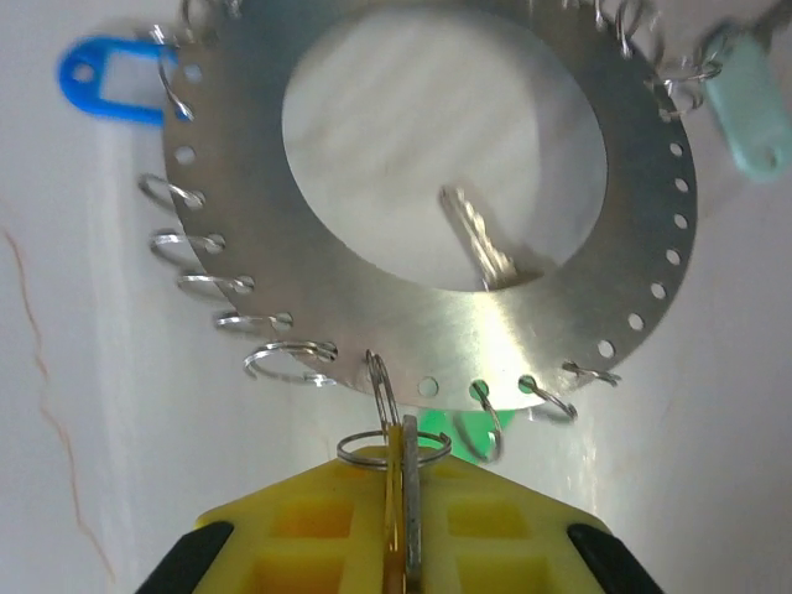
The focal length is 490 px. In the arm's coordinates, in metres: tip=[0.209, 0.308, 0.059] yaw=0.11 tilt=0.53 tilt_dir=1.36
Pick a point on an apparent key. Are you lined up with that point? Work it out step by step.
Apparent key: pixel (410, 531)
Spot straight below the gripper: (371, 419)
Gap right in the picture ≈ -0.005 m, after correcting for the viewing angle (in raw pixels, the point is right of the landing spot)
Gap up in the picture ≈ 0.004 m
Picture right, in the arm's axes = (cos(yaw), sin(yaw)) = (cos(0.11), sin(0.11)) = (0.994, 0.110)
Picture up, in the arm's axes = (-sin(yaw), cos(yaw)) = (-0.110, 0.994)
Move = gap right · picture right + gap up · picture up = -0.005 · (0.994, 0.110) + 0.004 · (-0.110, 0.994) = (-0.005, 0.003) m
Target = tip + move = (0.209, 0.308) + (-0.005, 0.003) = (0.204, 0.311) m
Distance to move = √((-0.005)² + 0.003²) = 0.006 m
Lined up (within 0.02 m)? 0.006 < 0.02, so yes
